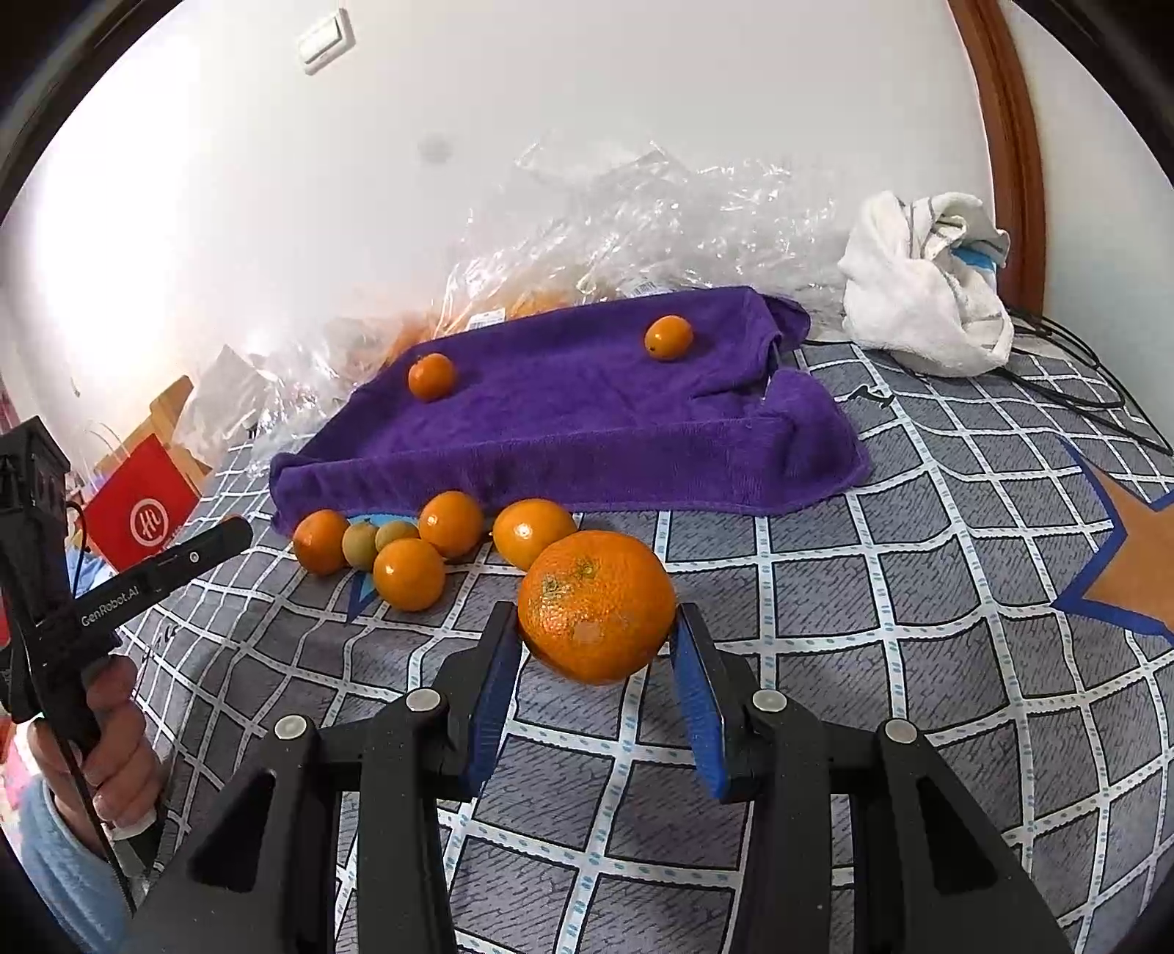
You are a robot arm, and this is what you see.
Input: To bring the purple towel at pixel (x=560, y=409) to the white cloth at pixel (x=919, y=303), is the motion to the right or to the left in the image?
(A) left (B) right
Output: (B)
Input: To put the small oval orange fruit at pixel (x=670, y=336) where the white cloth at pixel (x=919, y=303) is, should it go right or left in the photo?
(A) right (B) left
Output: (A)
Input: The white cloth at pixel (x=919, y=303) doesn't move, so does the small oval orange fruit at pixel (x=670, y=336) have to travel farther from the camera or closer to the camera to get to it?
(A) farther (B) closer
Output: (B)
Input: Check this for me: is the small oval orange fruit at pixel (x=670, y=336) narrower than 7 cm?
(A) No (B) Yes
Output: (B)
